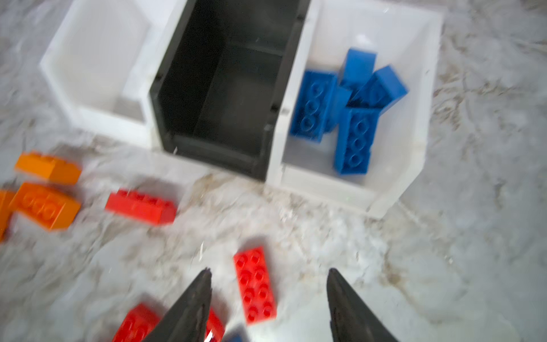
Shove the blue lego located at (357, 119) toward the red lego located at (251, 270): does it go left or right in this picture?

left

With 12 o'clock as straight ahead, which is closer to the direction of the orange brick located at (48, 168) for a viewer at the camera looking where it looks: 9 o'clock or 3 o'clock?

9 o'clock

To drag a cursor across this photo from the blue lego located at (357, 119) to the orange brick located at (48, 168), which way would you move the mouse, right or left?

left

If the gripper ignored the item closer to the image's bottom edge, which of the orange brick located at (48, 168) or the red lego located at (251, 270) would it pick?

the orange brick

